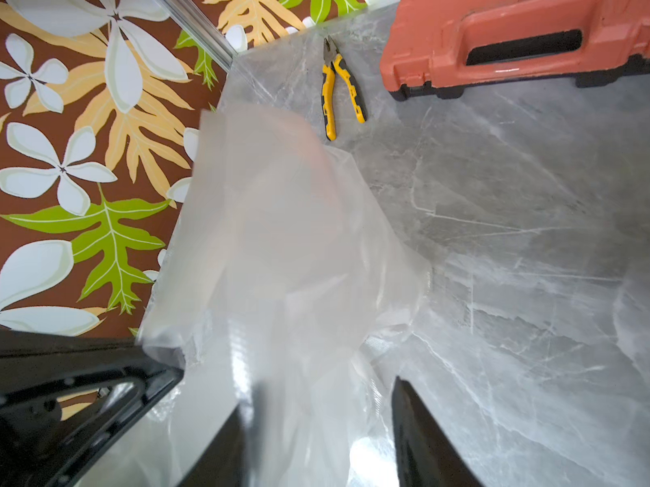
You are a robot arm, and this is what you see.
Lining up the fingers on the orange toolbox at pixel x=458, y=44 means moving them 129 millimeters right and 130 millimeters up.
The approach depth from the fingertips to the orange toolbox is about 256 millimeters.
